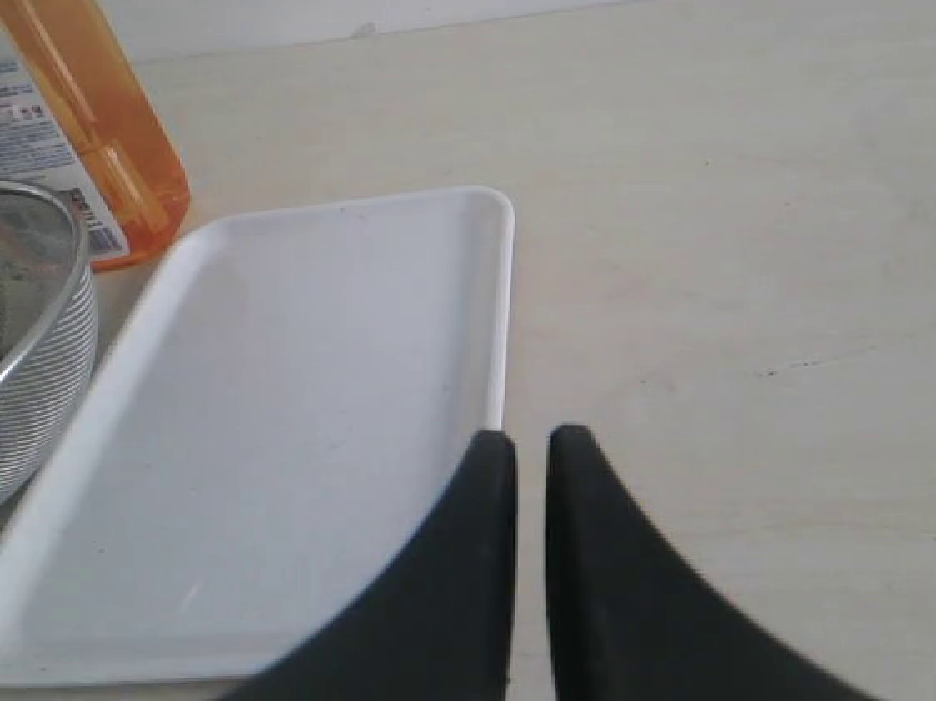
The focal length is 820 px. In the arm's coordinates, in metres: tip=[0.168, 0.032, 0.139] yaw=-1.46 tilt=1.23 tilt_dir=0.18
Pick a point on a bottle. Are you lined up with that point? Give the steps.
Bottle: pixel (84, 102)
Spot straight below the gripper: below the picture
Offset right in the picture ≈ -0.240 m
Offset up in the picture ≈ 0.305 m
Picture right, in the arm's axes = (cos(yaw), sin(yaw)) = (cos(-1.46), sin(-1.46)) = (0.111, -0.994)
Picture up, in the arm's axes = (-sin(yaw), cos(yaw)) = (0.994, 0.111)
Move = offset right × picture right + offset up × picture up = -0.240 × (0.111, -0.994) + 0.305 × (0.994, 0.111) = (0.277, 0.272) m
Goal = tip + move = (0.168, 0.032) + (0.277, 0.272) = (0.445, 0.304) m
Distance to move = √(0.277² + 0.272²) = 0.388 m
Lined up (within 0.02 m)? 0.388 ≥ 0.02, so no
